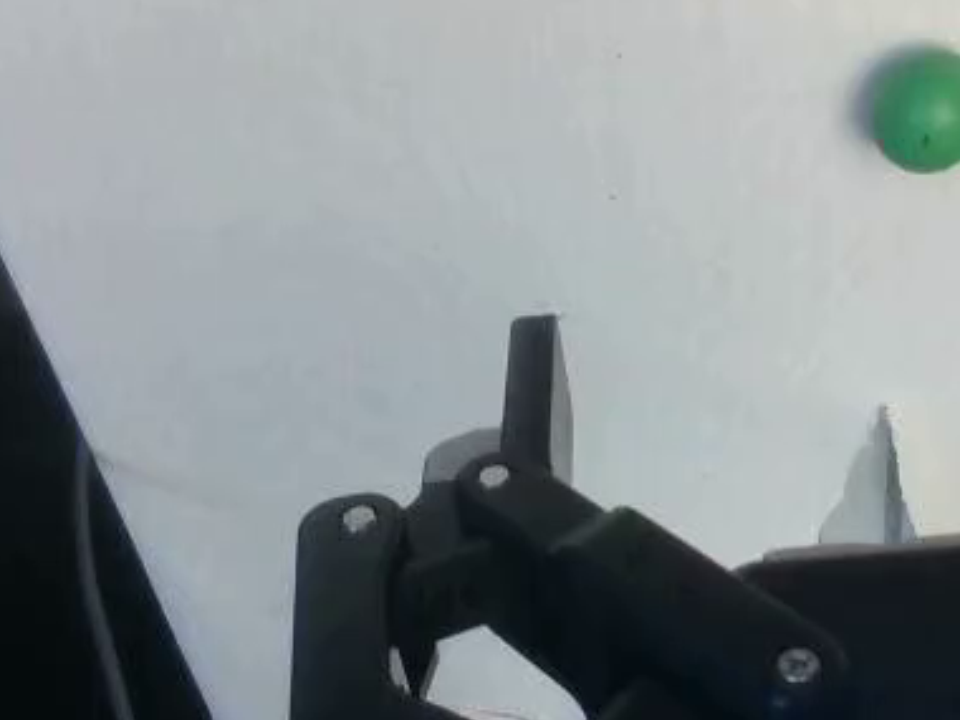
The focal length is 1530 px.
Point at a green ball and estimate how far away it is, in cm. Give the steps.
Position in the image: (925, 109)
Edges: (922, 50), (936, 168)
Size in pixels = √((936 - 922)² + (168 - 50)²) = 119 px
Actual size ≈ 4.1 cm
Depth = focal length · actual size / size in pixels = 1530 · 4.1 / 119 = 52.7 cm
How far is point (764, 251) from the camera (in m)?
0.637
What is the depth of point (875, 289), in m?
0.650
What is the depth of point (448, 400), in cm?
70.1
